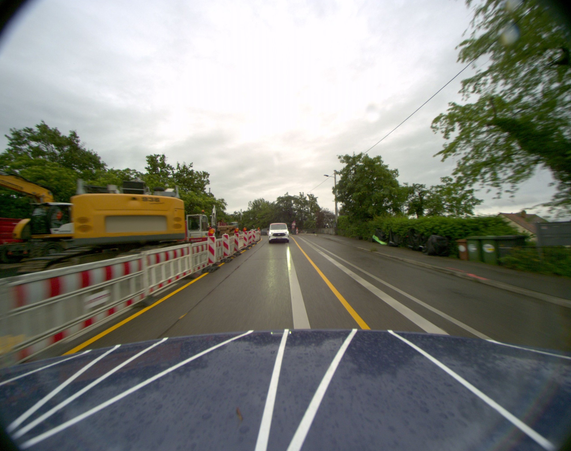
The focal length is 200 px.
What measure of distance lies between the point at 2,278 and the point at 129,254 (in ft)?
11.2

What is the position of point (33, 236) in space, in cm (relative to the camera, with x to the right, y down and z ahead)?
(-1280, 56, 1038)

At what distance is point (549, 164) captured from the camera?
7605 mm

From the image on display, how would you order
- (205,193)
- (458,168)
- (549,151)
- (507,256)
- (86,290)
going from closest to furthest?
(86,290) < (507,256) < (549,151) < (458,168) < (205,193)

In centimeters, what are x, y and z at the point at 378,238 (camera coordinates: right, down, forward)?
(668, 95, 1433)

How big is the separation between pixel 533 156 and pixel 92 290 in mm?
14544

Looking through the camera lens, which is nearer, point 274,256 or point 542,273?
point 542,273

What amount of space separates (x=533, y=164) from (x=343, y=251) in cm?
902

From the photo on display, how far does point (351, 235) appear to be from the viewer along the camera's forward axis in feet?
72.2

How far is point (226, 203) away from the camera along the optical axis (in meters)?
27.7

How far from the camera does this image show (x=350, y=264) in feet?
28.2

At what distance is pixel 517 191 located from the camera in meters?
9.51

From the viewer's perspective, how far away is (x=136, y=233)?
6.31 meters

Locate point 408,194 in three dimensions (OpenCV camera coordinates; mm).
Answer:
(11605, -2864, 18918)

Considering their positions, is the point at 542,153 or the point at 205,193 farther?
the point at 205,193

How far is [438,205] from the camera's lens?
15122 mm

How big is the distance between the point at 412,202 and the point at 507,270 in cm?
1302

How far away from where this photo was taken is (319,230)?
38.0 meters

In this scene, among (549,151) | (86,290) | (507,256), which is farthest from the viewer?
(549,151)

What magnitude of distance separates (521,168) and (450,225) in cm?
411

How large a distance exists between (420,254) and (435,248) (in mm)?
1464

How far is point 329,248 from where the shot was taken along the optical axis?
14.6 metres
